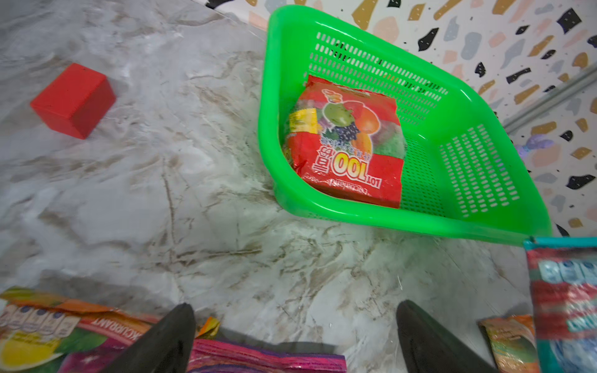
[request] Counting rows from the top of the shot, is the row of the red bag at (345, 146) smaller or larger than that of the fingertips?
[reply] smaller
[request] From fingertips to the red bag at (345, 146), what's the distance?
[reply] 17.4 cm
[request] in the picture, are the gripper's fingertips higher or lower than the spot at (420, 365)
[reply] higher
